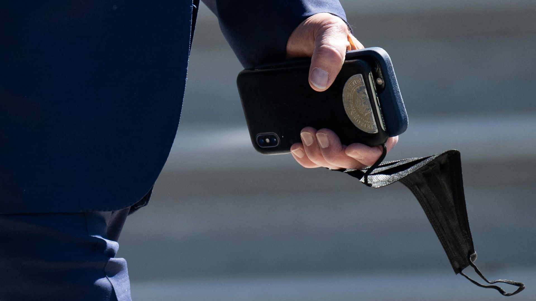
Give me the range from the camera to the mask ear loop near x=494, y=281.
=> 76.6 centimeters
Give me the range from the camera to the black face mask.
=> 82.5 centimeters
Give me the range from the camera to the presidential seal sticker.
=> 78.5 centimeters
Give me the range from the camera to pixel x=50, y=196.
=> 65.4 centimeters
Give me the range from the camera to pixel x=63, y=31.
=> 64.8 centimeters
